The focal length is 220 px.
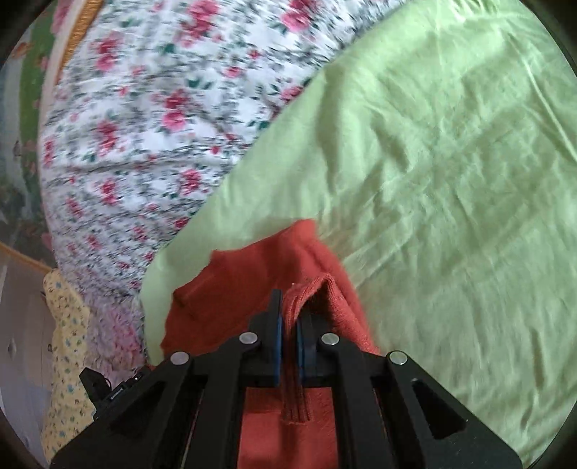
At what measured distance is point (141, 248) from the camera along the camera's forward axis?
387 mm

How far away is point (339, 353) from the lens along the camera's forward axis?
0.069 meters

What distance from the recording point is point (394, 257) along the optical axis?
0.432 feet

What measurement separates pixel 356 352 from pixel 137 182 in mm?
321

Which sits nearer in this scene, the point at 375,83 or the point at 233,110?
the point at 375,83

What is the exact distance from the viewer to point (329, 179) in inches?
7.38

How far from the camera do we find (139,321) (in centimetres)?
52.2

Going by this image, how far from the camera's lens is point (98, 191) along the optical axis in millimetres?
238

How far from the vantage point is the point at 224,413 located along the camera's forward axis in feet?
0.145

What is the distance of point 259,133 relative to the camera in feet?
0.786

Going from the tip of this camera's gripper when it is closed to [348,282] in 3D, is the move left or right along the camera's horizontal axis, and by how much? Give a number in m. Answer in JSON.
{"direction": "right", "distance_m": 0.042}

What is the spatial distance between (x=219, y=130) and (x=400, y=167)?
196 mm

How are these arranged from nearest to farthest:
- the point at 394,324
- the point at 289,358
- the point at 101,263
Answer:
the point at 289,358 < the point at 394,324 < the point at 101,263

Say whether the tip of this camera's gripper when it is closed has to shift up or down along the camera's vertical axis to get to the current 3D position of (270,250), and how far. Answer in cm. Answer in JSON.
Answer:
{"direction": "up", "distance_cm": 2.5}

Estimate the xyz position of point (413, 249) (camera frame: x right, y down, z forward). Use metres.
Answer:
(0.079, 0.007, 0.123)

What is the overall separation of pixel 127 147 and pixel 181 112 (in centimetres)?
8.4

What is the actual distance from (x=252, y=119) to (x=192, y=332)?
29.9cm

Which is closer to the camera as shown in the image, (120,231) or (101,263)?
(120,231)

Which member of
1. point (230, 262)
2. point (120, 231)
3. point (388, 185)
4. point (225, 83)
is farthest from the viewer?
point (120, 231)

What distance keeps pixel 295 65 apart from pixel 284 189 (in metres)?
0.133

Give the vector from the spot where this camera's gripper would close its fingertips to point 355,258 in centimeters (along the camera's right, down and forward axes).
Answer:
(4.9, -2.2, 2.6)

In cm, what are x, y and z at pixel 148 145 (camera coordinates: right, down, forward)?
(-16.6, -11.2, 21.2)

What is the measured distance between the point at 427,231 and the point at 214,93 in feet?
0.753

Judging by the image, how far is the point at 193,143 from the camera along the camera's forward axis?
0.762ft

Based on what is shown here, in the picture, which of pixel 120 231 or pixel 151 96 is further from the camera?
pixel 120 231

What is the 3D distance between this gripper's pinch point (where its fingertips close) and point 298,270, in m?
0.042

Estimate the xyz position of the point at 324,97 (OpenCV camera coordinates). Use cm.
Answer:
(3.5, -13.1, 17.4)
